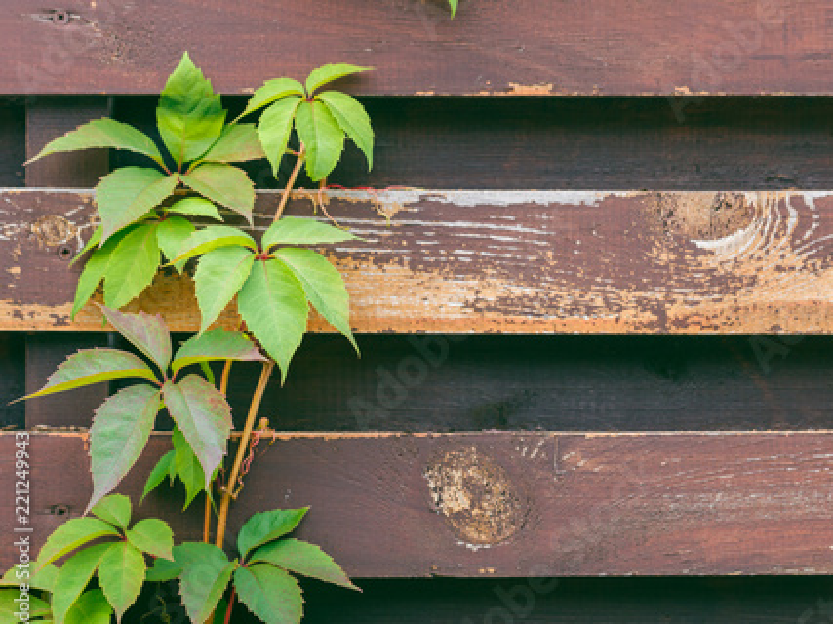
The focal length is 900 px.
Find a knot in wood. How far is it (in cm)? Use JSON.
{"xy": [475, 496], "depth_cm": 60.6}
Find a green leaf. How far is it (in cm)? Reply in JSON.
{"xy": [102, 139], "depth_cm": 58.0}
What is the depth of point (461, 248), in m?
0.610
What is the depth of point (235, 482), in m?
0.595
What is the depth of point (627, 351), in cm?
65.1
